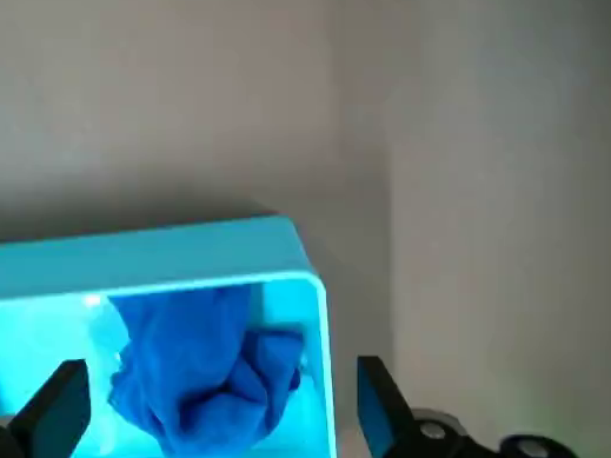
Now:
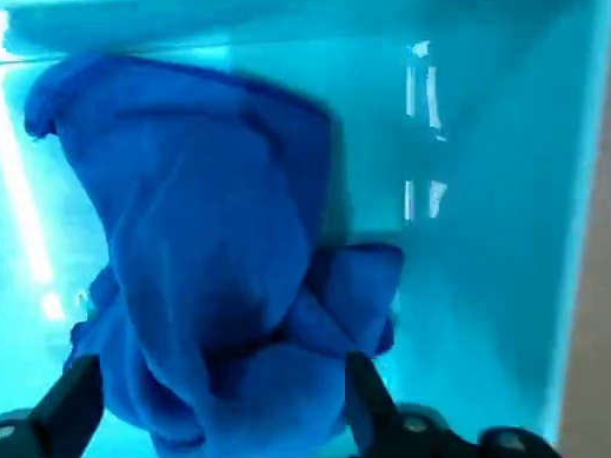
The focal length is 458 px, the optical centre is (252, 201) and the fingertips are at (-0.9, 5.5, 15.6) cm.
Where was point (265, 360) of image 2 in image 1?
[214, 403]
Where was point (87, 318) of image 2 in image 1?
[121, 370]
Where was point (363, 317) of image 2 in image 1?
[278, 371]
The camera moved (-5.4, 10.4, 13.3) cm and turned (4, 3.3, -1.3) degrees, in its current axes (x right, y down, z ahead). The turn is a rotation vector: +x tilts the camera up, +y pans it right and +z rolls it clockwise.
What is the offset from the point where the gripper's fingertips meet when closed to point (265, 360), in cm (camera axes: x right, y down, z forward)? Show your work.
In image 1: (214, 403)
Lens distortion: small
With the camera's turn undone = (214, 403) rotated by (-4, -3.3, 1.3) degrees = (180, 443)
Shift in x = 180 - 265 = -85 px
Pixels from centre = 180 - 252 = -72 px
Depth = (focal length · move right - pixels from centre · move ahead) / shift = (458 · (-5.4) - (-72) · 13.3) / (-85) = (-2473.2 - (-957.6)) / (-85) = -1515.6 / (-85) = 17.8 cm
Right of the camera = (x - centre x) · depth / focal length = (265 - 252) · 17.8 / 458 = 0.5 cm
Down from the camera = (y - centre y) · depth / focal length = (360 - 201) · 17.8 / 458 = 6.2 cm
Offset = (right, down, depth) - fingertips = (0.5, 6.2, 17.8) - (-0.9, 5.5, 15.6) = (1.4, 0.7, 2.2) cm
Between the fingers? no
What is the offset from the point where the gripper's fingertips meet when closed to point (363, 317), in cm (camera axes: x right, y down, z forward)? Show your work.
In image 1: (278, 371)
Lens distortion: small
With the camera's turn undone = (278, 371) rotated by (-4, -3.3, 1.3) degrees = (248, 408)
Shift in x = 248 - 363 = -115 px
Pixels from centre = 248 - 252 = -4 px
Depth = (focal length · move right - pixels from centre · move ahead) / shift = (458 · (-5.4) - (-4) · 13.3) / (-115) = (-2473.2 - (-53.2)) / (-115) = -2420 / (-115) = 21.0 cm
Right of the camera = (x - centre x) · depth / focal length = (363 - 252) · 21.0 / 458 = 5.1 cm
Down from the camera = (y - centre y) · depth / focal length = (317 - 201) · 21.0 / 458 = 5.3 cm
Offset = (right, down, depth) - fingertips = (5.1, 5.3, 21.0) - (-0.9, 5.5, 15.6) = (6.0, -0.2, 5.4) cm
Between the fingers? no
